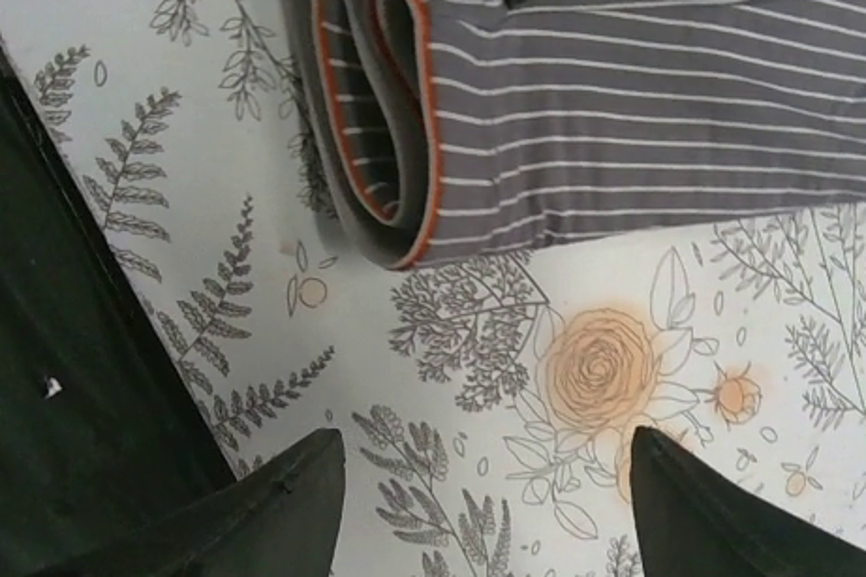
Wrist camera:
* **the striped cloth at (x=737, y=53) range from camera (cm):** 20.7
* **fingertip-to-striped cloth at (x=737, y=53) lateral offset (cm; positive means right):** 7.0
